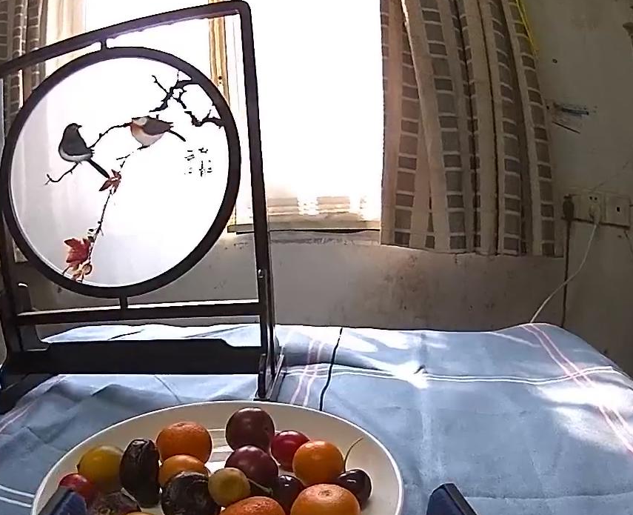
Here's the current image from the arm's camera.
| est. distance the surface at x=141, y=160 to the surface at x=56, y=388 (centimeters) | 30.2 |
| which nearer the surface at x=419, y=160 or the blue striped tablecloth @ x=551, y=453 | blue striped tablecloth @ x=551, y=453 |
| the surface at x=175, y=416 depth (centimeters) | 37.6 |
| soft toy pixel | no soft toy in view |
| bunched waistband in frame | no |
